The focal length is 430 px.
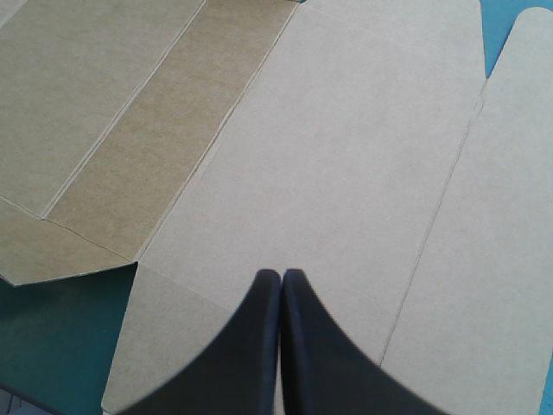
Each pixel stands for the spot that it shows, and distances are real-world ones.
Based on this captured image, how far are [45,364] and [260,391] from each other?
0.298 m

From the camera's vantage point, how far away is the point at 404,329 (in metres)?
0.298

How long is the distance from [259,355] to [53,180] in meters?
0.334

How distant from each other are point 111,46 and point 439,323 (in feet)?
1.222

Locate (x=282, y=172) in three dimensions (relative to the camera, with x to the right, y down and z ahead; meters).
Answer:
(0.006, -0.012, 0.350)

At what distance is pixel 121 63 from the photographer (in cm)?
40.2

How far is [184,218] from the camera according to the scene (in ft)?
1.106

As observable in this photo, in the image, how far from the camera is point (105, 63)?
40.3 centimetres

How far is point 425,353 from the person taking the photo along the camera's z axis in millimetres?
292

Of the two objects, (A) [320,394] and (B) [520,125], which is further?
(B) [520,125]

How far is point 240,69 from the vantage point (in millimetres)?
394

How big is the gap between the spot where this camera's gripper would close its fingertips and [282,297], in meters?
0.022

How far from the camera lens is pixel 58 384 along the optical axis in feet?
0.965

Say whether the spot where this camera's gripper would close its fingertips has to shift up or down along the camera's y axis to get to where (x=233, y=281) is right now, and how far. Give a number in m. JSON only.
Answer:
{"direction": "down", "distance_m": 0.037}

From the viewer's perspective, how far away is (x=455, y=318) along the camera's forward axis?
30.0cm

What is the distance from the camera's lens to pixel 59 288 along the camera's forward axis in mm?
321

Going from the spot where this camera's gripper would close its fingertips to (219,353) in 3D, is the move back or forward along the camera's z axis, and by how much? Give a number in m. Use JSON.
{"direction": "back", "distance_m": 0.045}

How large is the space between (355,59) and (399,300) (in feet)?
0.713

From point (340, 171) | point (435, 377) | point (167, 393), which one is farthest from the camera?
point (340, 171)

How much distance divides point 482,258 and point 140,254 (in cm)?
25.5

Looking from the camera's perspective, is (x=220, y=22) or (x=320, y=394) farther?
(x=220, y=22)

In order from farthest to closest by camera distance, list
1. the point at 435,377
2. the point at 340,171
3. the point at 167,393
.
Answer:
the point at 340,171
the point at 435,377
the point at 167,393

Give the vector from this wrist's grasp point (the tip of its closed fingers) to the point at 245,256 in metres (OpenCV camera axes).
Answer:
(-0.024, 0.020, 0.200)

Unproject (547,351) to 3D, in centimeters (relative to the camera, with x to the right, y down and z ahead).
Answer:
(18.2, 11.0, 28.8)

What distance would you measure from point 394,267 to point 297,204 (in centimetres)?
8.6

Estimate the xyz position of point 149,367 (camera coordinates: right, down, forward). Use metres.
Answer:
(-0.086, 0.123, 0.296)

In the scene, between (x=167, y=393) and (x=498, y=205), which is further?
(x=498, y=205)
